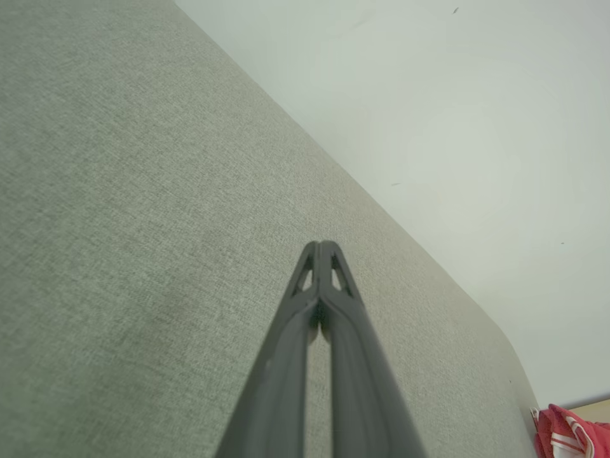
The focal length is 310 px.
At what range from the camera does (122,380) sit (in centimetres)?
11.7

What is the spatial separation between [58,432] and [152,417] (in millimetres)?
29

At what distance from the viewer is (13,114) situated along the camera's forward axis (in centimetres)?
13.1

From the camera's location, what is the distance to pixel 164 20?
272 mm

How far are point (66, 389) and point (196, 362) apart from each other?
47 mm

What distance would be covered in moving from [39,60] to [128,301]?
134 mm

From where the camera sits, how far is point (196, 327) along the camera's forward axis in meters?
0.147

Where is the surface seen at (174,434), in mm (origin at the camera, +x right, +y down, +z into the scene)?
(-50, 79, 120)

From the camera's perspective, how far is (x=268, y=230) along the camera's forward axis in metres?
0.225

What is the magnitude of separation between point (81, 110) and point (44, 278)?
9.2 cm

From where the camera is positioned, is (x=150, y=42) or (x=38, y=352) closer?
(x=38, y=352)

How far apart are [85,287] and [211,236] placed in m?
0.074

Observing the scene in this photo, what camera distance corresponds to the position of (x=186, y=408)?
5.01 inches

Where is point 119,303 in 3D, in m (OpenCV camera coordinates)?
(-0.076, 0.031, 0.129)

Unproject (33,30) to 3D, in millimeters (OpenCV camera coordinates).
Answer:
(-147, -107, 159)

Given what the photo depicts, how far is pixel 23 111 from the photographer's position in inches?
5.32

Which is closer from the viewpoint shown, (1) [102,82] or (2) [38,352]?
(2) [38,352]

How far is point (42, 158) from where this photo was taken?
132mm

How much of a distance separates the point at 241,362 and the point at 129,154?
0.124m

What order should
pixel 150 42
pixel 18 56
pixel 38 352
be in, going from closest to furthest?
pixel 38 352, pixel 18 56, pixel 150 42

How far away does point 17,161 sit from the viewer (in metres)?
0.124

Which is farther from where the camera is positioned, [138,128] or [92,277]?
[138,128]

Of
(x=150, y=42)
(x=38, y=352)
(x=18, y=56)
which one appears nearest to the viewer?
(x=38, y=352)
